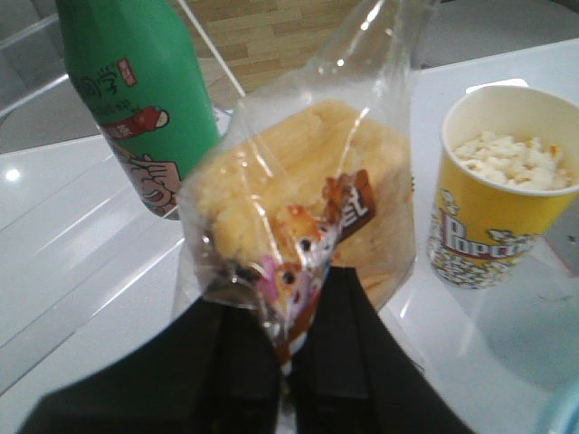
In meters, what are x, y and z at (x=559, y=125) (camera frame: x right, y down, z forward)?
(0.212, -0.057, 0.353)

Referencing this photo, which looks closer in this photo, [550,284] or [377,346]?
[377,346]

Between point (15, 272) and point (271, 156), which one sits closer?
point (271, 156)

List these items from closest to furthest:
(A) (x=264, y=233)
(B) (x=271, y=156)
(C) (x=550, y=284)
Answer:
(A) (x=264, y=233)
(B) (x=271, y=156)
(C) (x=550, y=284)

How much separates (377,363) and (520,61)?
2.355ft

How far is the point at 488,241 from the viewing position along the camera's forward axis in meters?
0.377

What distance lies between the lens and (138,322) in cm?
47.5

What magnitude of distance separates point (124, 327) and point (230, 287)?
43.1 centimetres

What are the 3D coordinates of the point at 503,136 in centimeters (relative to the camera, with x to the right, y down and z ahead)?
(17.9, -5.0, 37.6)

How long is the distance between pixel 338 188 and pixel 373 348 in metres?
0.044

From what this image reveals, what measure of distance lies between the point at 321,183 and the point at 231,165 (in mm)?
23

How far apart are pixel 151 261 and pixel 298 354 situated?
466mm

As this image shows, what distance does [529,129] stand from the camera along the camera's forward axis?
1.210 ft

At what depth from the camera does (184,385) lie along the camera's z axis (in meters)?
0.068

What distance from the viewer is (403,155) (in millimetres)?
136

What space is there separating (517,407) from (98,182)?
55.6 centimetres

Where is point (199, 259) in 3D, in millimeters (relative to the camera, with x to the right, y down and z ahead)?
(-21, 14, 101)

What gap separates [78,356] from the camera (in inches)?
18.02

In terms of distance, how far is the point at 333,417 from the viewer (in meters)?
0.072

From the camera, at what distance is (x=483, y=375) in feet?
1.334

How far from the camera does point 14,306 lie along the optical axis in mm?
502

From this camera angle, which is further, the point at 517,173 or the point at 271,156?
the point at 517,173

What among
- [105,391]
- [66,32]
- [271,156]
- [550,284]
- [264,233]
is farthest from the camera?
[550,284]
